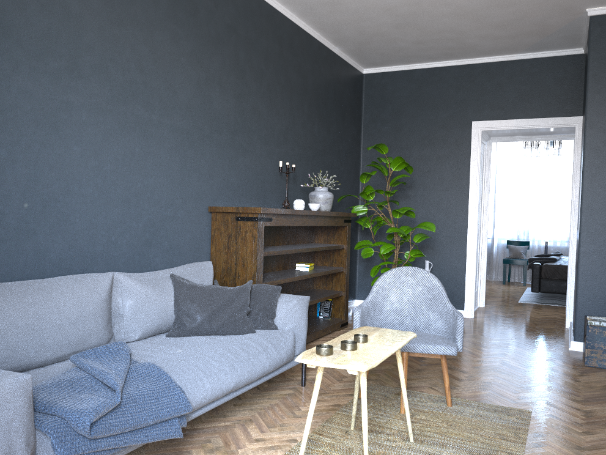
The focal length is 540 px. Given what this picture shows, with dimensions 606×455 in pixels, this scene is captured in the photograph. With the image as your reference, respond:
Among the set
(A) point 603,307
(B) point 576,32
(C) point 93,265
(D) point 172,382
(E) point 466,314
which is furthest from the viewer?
(E) point 466,314

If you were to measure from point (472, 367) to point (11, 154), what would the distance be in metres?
3.42

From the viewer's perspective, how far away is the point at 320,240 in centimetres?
563

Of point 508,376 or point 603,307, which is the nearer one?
point 508,376

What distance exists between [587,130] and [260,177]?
290 cm

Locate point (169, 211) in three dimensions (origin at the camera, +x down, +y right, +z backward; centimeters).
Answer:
(-10, -90, -363)

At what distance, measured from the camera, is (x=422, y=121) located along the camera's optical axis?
6562 millimetres

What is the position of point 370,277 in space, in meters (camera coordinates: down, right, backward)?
(0.63, 0.85, -6.86)

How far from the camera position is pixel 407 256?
5.61m

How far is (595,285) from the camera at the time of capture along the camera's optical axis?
4749mm

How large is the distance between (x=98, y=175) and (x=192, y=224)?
0.91m

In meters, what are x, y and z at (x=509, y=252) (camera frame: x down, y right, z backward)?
(0.47, 3.88, -10.19)

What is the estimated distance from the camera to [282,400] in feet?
10.7

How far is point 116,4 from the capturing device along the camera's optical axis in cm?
316

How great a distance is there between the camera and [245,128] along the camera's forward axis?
14.6ft

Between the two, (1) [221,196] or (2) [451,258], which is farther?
(2) [451,258]

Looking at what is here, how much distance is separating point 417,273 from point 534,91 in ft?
11.8

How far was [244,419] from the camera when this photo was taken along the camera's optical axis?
294cm

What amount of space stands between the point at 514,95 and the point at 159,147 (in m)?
4.30

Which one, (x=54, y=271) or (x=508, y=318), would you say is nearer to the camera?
(x=54, y=271)

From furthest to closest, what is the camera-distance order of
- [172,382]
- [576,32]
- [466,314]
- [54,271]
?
[466,314], [576,32], [54,271], [172,382]

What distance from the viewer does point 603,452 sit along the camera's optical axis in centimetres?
264

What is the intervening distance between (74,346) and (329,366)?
1202 mm
